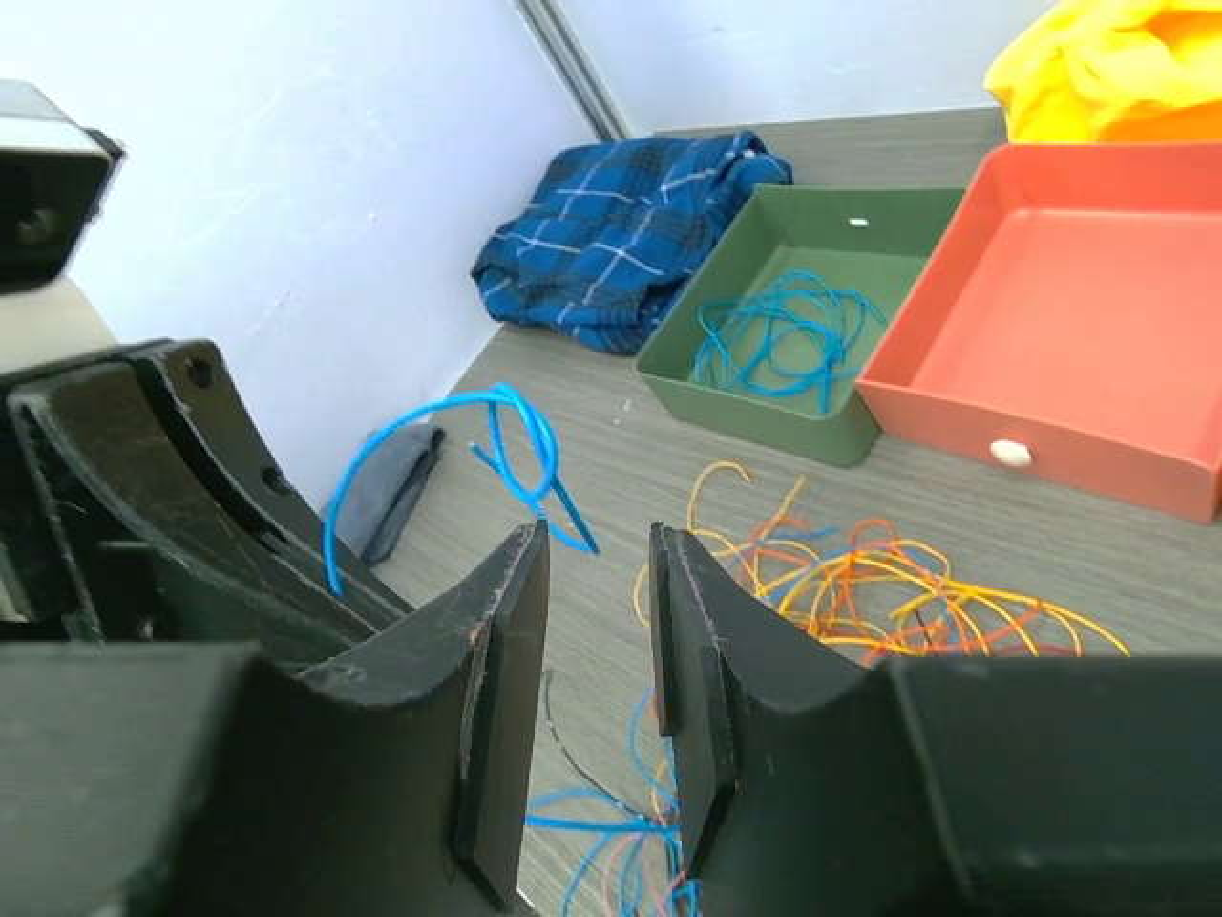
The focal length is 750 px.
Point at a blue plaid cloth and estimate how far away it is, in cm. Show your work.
Position in the image: (621, 220)
Edge pixels: (533, 324), (700, 140)
Span in the image = √((700 − 533)² + (324 − 140)²) = 248 px
Actual span ≈ 25.3 cm
Depth = focal length × actual span ÷ span in the image = 750 × 25.3 ÷ 248 = 76.5 cm
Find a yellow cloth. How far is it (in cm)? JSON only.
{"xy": [1100, 67], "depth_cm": 43.4}
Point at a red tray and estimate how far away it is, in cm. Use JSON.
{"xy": [1051, 352], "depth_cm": 45.8}
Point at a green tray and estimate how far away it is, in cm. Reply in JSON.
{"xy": [867, 239], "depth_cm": 58.7}
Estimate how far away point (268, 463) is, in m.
0.193
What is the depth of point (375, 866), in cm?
5.6
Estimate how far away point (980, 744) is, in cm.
3.2
